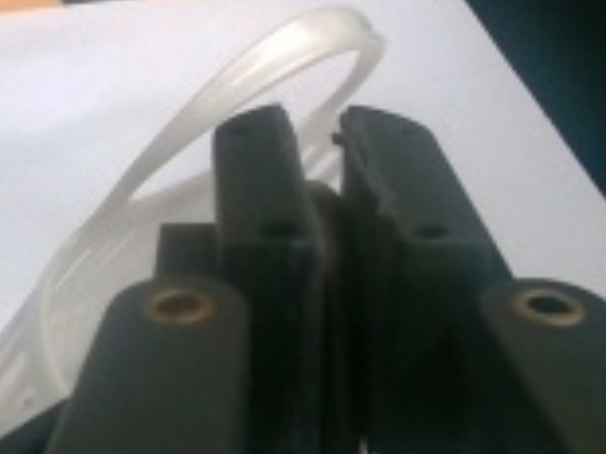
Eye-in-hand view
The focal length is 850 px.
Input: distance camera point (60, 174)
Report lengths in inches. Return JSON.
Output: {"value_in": 11.7}
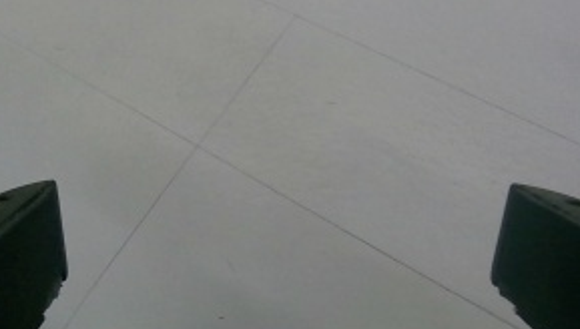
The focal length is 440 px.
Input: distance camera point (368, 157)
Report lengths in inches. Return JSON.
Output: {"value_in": 8.2}
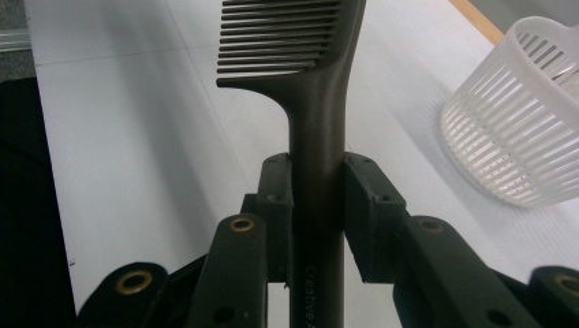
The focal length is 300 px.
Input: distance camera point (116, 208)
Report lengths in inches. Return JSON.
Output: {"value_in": 7.0}
